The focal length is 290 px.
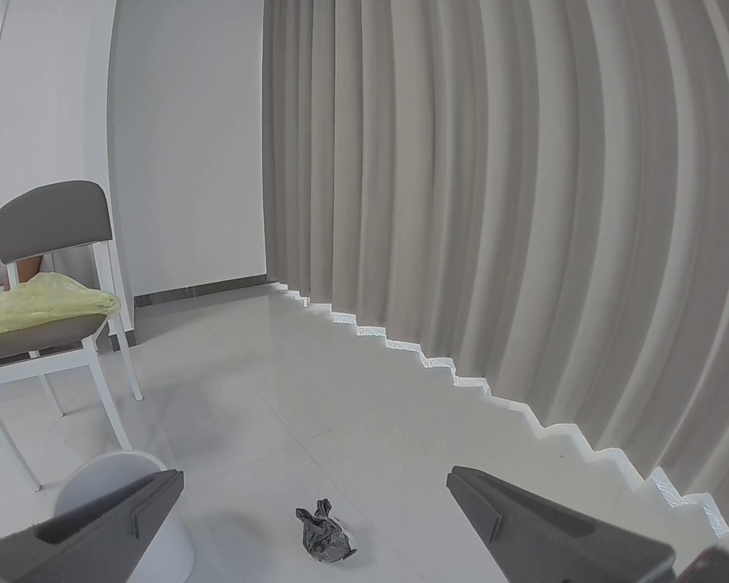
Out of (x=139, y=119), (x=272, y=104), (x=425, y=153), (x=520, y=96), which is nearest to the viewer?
(x=520, y=96)

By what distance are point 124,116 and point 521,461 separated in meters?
2.850

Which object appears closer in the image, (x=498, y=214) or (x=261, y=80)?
(x=498, y=214)

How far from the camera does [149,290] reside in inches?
70.70

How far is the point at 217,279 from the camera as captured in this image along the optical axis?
2163 mm

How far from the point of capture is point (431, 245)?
49.86 inches

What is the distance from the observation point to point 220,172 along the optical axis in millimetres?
2033

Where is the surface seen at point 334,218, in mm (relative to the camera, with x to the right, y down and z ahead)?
(-165, -419, 1648)

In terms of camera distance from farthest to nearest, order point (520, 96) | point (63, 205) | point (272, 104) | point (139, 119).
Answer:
point (272, 104) > point (139, 119) > point (520, 96) > point (63, 205)

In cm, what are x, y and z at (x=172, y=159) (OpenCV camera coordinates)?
(-135.8, -102.5, 175.7)

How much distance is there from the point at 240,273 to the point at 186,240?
0.531m

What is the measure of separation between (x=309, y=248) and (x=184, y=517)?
5.525 ft

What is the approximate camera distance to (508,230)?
3.217 feet

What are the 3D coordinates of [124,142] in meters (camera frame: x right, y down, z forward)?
(-1.611, -1.127, 1.494)

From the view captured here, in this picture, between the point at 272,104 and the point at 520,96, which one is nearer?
the point at 520,96

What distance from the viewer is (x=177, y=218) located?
1866mm

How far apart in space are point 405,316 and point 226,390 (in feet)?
2.882

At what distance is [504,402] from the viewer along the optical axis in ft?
3.365

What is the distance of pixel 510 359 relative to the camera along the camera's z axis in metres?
0.981

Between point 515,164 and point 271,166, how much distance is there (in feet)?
6.226

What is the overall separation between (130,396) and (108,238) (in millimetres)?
619

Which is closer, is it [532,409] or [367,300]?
[532,409]

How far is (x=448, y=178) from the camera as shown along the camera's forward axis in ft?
3.591
